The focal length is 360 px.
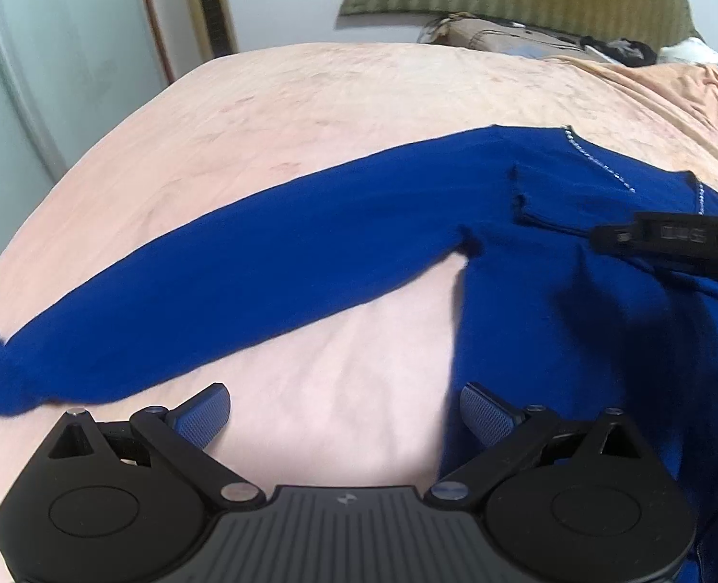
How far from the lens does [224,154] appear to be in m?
0.302

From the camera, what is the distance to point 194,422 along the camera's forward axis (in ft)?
0.334

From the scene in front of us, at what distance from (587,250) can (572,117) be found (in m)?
0.271

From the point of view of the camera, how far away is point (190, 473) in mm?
63

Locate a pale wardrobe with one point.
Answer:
(39, 87)

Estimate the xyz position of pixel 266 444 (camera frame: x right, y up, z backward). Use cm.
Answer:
(-4.0, -6.7, -14.3)

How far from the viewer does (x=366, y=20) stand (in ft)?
3.535

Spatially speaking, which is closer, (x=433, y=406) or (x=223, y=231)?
(x=433, y=406)

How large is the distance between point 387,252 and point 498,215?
8.4 cm

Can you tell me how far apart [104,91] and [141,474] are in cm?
124.7

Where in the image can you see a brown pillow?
(503, 35)

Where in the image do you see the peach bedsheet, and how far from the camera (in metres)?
(331, 116), 0.336 metres

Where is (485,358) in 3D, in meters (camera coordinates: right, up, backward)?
(0.060, -0.031, -0.160)

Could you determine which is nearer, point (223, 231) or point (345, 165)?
point (223, 231)

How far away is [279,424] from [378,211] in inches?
5.75

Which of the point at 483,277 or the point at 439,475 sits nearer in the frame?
the point at 439,475

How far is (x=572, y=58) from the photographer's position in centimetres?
51.0

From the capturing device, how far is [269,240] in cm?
21.6

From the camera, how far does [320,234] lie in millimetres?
217

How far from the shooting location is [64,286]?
208mm
